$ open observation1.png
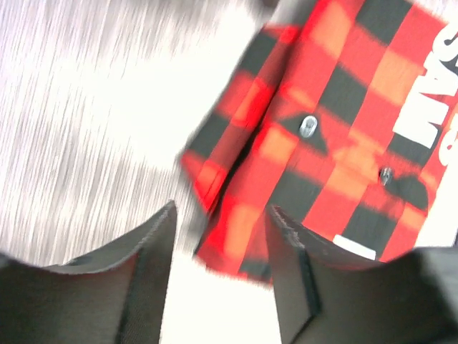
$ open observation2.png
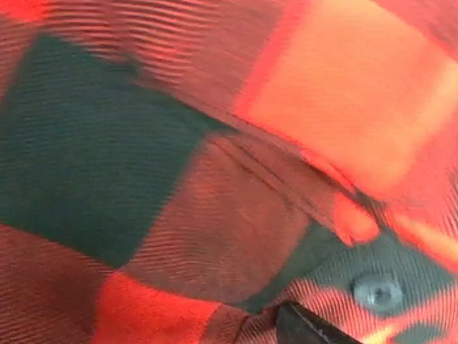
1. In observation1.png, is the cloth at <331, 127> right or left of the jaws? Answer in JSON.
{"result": "right"}
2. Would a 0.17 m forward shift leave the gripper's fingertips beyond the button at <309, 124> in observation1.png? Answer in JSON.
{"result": true}
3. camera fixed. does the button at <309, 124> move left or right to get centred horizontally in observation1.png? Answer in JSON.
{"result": "left"}
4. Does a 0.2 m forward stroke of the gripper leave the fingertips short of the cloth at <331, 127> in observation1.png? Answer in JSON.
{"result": false}
